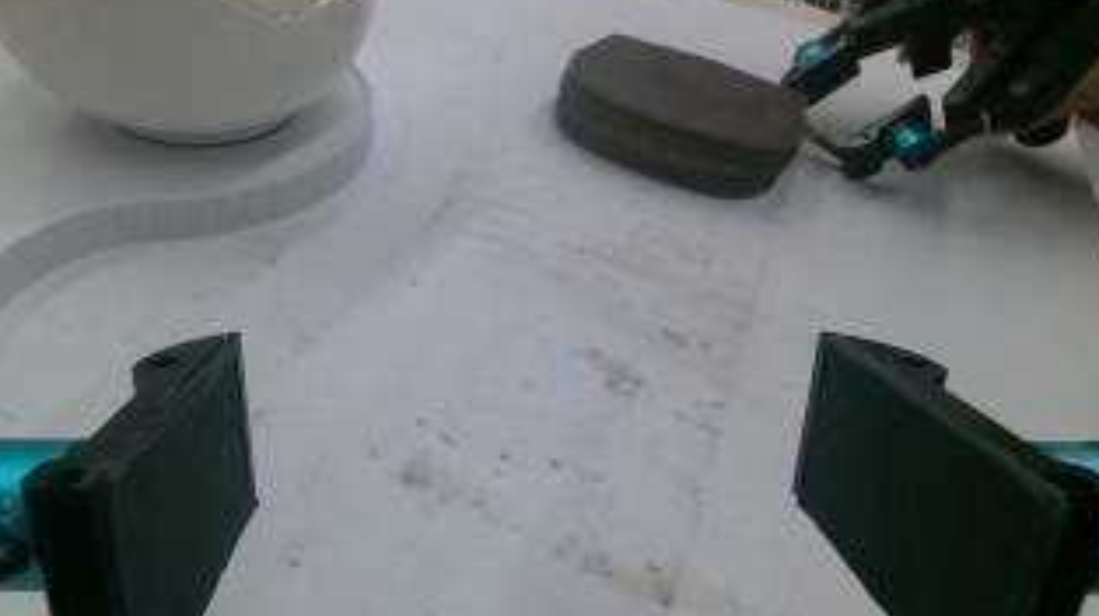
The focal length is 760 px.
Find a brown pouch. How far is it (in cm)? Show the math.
Pixel: (680, 113)
Edges: (561, 78), (794, 156)
Size in the image = sqrt((794 - 561)^2 + (156 - 78)^2) = 246 px
True size: about 10.7 cm
Distance = focal length * true size / size in the image = 760 * 10.7 / 246 = 33.1 cm
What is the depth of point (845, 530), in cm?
9.7
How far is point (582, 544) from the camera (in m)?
0.189
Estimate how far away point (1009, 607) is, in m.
0.071
